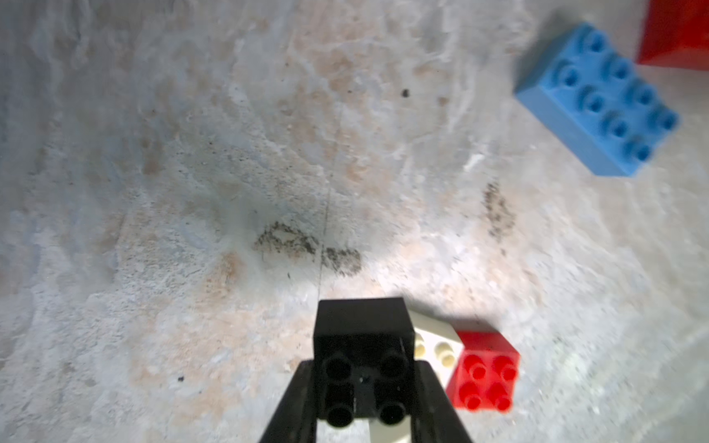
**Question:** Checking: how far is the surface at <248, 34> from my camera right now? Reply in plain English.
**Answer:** Relative to the camera, the surface at <248, 34> sits at a depth of 13.2 centimetres.

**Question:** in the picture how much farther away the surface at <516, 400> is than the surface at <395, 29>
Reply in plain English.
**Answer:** The surface at <516, 400> is more remote from the camera than the surface at <395, 29> by 3.5 centimetres.

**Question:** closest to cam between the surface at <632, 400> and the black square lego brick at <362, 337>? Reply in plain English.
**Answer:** Weighing the surface at <632, 400> against the black square lego brick at <362, 337> for camera distance, the nearer is the black square lego brick at <362, 337>.

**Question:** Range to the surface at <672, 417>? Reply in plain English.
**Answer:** Looking through the camera, the surface at <672, 417> is about 17.6 centimetres away.

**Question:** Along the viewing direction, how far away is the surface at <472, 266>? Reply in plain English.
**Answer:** The range from the camera to the surface at <472, 266> is 15.3 centimetres.

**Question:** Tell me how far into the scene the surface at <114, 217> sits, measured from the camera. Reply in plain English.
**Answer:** From the viewpoint of this photo, the surface at <114, 217> is 14.5 centimetres away.

